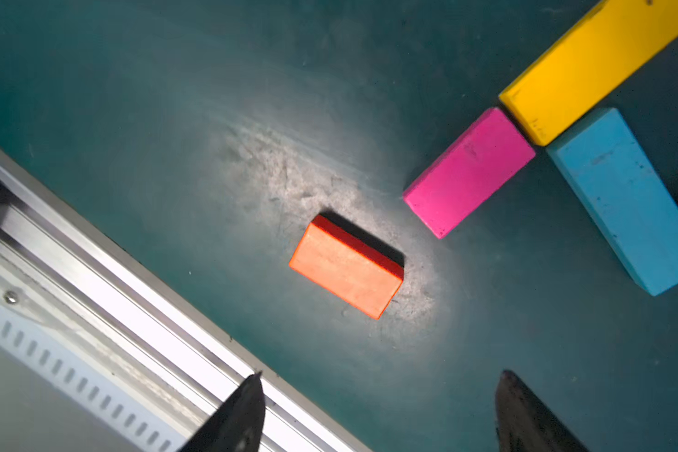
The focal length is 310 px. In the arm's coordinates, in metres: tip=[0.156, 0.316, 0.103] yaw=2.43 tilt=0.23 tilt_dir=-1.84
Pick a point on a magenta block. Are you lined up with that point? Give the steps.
Magenta block: at (488, 154)
Going straight down, the gripper lands at: (388, 283)
Error right in the picture: about 0.046 m
Error up in the picture: about 0.066 m
Picture right, in the arm's axes = (cos(yaw), sin(yaw)) = (cos(2.43), sin(2.43)) = (-0.757, 0.653)
Picture up, in the arm's axes = (-sin(yaw), cos(yaw)) = (-0.653, -0.757)
Move = error right * picture right + error up * picture up = 0.046 * (-0.757, 0.653) + 0.066 * (-0.653, -0.757) = (-0.078, -0.020) m
Goal = tip + move = (0.156, 0.316) + (-0.078, -0.020) = (0.078, 0.296) m
Length of the move = sqrt((-0.078)^2 + (-0.020)^2) = 0.081 m
Lined up (within 0.02 m)? 0.081 >= 0.02, so no
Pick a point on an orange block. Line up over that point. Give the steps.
Orange block: at (331, 256)
Going straight down, the gripper lands at: (388, 283)
Error right in the picture: about -0.032 m
Error up in the picture: about 0.014 m
Picture right, in the arm's axes = (cos(yaw), sin(yaw)) = (cos(2.43), sin(2.43)) = (-0.757, 0.653)
Picture up, in the arm's axes = (-sin(yaw), cos(yaw)) = (-0.653, -0.757)
Move = error right * picture right + error up * picture up = -0.032 * (-0.757, 0.653) + 0.014 * (-0.653, -0.757) = (0.015, -0.031) m
Goal = tip + move = (0.156, 0.316) + (0.015, -0.031) = (0.171, 0.285) m
Length of the move = sqrt(0.015^2 + (-0.031)^2) = 0.034 m
Lined up before the move (within 0.02 m)? 0.034 >= 0.02, so no
